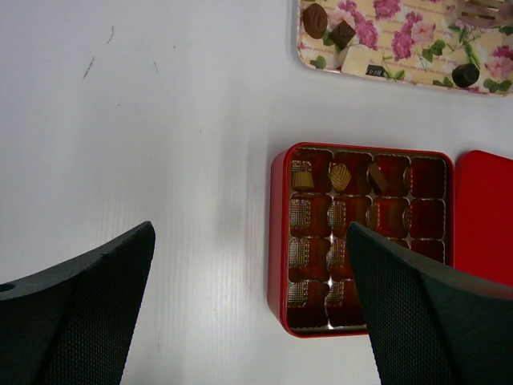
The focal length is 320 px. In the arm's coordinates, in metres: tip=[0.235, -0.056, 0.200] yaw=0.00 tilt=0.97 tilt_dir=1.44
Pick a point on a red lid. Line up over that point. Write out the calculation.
Red lid: pixel (483, 228)
Going straight down, the gripper lands at: (219, 226)
Offset right in the picture ~ 0.328 m
Offset up in the picture ~ -0.005 m
Picture right, in the arm's axes = (cos(yaw), sin(yaw)) = (cos(0.00), sin(0.00)) = (1.000, 0.000)
Picture up, in the arm's axes = (-sin(yaw), cos(yaw)) = (0.000, 1.000)
Move = offset right * picture right + offset up * picture up = 0.328 * (1.000, 0.000) + (-0.005) * (0.000, 1.000) = (0.328, -0.005) m
Goal = tip + move = (0.235, -0.056) + (0.328, -0.005) = (0.563, -0.061) m
Distance to move = sqrt(0.328**2 + (-0.005)**2) = 0.328 m
Lined up already (within 0.02 m)? 0.328 >= 0.02, so no
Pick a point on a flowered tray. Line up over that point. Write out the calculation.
Flowered tray: pixel (412, 42)
Going straight down, the gripper lands at: (219, 226)
Offset right in the picture ~ 0.230 m
Offset up in the picture ~ 0.222 m
Picture right, in the arm's axes = (cos(yaw), sin(yaw)) = (cos(0.00), sin(0.00)) = (1.000, 0.000)
Picture up, in the arm's axes = (-sin(yaw), cos(yaw)) = (0.000, 1.000)
Move = offset right * picture right + offset up * picture up = 0.230 * (1.000, 0.000) + 0.222 * (0.000, 1.000) = (0.230, 0.222) m
Goal = tip + move = (0.235, -0.056) + (0.230, 0.222) = (0.465, 0.166) m
Distance to move = sqrt(0.230**2 + 0.222**2) = 0.320 m
Lined up already (within 0.02 m)? 0.320 >= 0.02, so no
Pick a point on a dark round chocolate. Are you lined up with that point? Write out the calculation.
Dark round chocolate: pixel (314, 15)
Going straight down, the gripper lands at: (219, 226)
Offset right in the picture ~ 0.101 m
Offset up in the picture ~ 0.233 m
Picture right, in the arm's axes = (cos(yaw), sin(yaw)) = (cos(0.00), sin(0.00)) = (1.000, 0.000)
Picture up, in the arm's axes = (-sin(yaw), cos(yaw)) = (0.000, 1.000)
Move = offset right * picture right + offset up * picture up = 0.101 * (1.000, 0.000) + 0.233 * (0.000, 1.000) = (0.101, 0.233) m
Goal = tip + move = (0.235, -0.056) + (0.101, 0.233) = (0.336, 0.177) m
Distance to move = sqrt(0.101**2 + 0.233**2) = 0.254 m
Lined up (within 0.02 m)? 0.254 >= 0.02, so no
